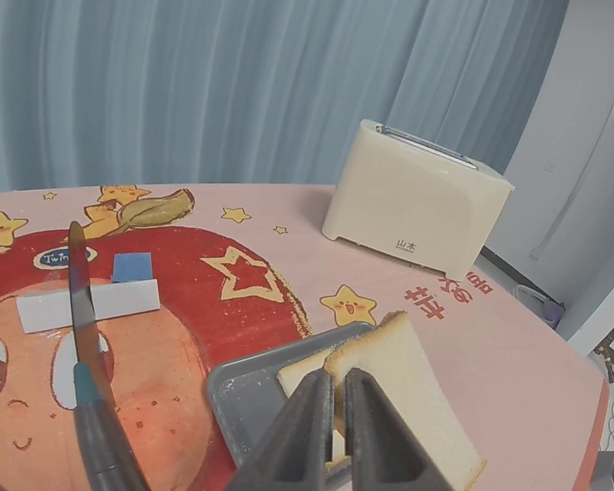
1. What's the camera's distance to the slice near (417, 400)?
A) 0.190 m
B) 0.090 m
B
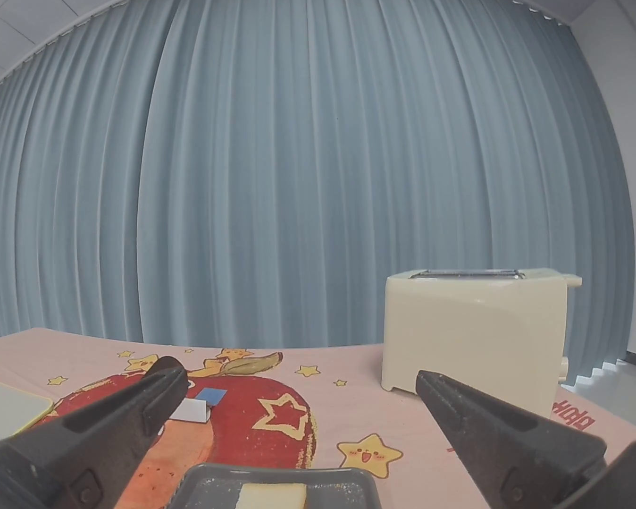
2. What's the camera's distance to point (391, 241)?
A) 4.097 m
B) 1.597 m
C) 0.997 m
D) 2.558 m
C
